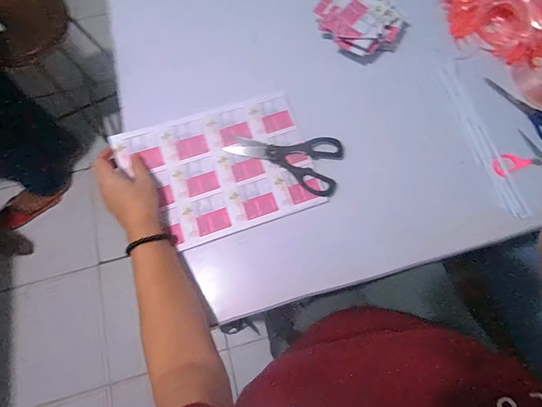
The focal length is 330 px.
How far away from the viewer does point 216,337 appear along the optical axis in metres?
1.163

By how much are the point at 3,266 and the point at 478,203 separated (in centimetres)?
156.3

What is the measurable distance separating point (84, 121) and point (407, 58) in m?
1.195

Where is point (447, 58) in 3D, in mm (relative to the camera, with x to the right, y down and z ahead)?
(324, -267, 582)

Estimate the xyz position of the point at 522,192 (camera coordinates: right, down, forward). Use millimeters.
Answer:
(389, -18, 501)

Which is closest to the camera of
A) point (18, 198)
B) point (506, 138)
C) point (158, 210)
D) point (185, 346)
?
point (185, 346)

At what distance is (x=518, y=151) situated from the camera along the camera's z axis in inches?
21.01

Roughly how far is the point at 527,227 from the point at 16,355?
5.046 ft

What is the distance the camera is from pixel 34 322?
4.143ft

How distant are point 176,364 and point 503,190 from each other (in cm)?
53.3

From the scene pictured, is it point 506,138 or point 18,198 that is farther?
point 18,198

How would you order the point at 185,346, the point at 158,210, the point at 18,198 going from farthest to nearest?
1. the point at 18,198
2. the point at 158,210
3. the point at 185,346

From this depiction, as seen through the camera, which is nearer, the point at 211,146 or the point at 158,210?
the point at 158,210

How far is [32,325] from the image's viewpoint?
125.8 cm

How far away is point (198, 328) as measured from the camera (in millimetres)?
425

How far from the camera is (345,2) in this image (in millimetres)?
562

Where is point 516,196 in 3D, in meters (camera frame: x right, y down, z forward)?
(0.381, -0.012, 0.503)

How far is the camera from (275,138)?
0.546 metres

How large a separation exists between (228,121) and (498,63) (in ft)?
1.629

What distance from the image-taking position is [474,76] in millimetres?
567

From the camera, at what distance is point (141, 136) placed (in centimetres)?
53.8

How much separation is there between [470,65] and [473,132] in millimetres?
131

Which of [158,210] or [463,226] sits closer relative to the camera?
[158,210]
